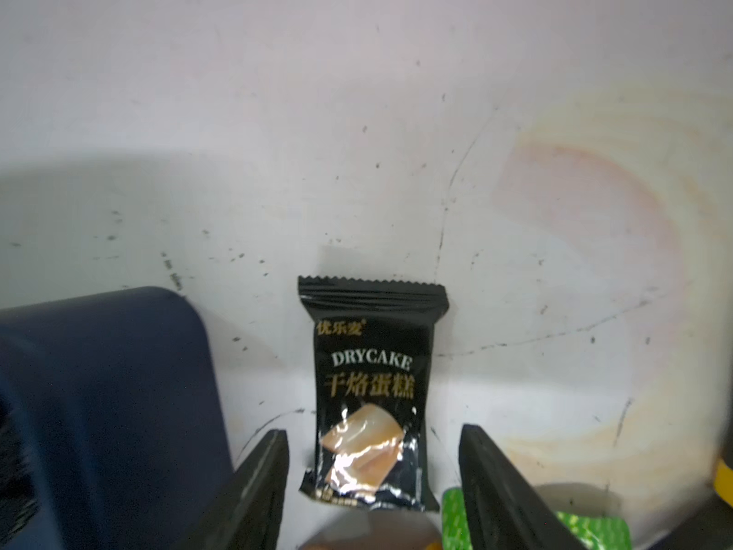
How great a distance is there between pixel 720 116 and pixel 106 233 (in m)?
0.23

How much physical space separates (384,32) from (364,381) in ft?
0.38

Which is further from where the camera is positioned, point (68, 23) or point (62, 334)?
point (68, 23)

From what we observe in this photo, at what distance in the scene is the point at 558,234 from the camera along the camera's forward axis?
11.2 centimetres

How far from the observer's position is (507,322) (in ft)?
0.38

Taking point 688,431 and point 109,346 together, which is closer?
point 109,346

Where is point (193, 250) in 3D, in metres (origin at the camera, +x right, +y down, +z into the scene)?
(-0.067, -0.009, 0.121)

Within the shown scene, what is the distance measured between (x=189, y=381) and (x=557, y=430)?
0.14 m

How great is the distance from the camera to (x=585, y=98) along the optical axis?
4.20 inches

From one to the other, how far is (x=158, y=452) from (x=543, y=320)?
0.451ft

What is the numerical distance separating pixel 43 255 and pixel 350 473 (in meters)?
0.14

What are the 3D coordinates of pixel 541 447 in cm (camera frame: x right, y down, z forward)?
(6.9, 6.3, 12.1)

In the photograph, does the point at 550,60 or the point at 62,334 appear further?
the point at 550,60

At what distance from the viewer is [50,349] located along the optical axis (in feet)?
0.25

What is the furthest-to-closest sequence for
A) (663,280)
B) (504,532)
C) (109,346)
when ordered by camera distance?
(663,280) → (109,346) → (504,532)

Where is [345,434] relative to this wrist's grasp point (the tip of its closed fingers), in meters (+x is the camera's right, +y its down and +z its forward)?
(-0.009, 0.004, 0.016)

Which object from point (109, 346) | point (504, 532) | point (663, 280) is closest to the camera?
point (504, 532)

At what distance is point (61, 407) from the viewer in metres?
0.07

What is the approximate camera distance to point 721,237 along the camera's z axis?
0.357ft

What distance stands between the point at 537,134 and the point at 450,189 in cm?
3.5

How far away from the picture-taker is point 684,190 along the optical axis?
0.11 meters

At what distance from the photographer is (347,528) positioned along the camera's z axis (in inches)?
5.19

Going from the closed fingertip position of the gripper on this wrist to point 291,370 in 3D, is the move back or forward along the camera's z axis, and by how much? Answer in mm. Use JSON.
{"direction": "forward", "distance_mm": 29}

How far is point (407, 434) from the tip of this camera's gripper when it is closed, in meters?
0.02

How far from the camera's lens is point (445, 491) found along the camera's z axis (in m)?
0.13

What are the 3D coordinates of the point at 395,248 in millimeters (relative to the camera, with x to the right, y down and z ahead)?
(11, -10, 117)

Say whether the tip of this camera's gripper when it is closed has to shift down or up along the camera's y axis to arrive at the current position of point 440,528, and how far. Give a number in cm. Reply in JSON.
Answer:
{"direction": "down", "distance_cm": 4.9}
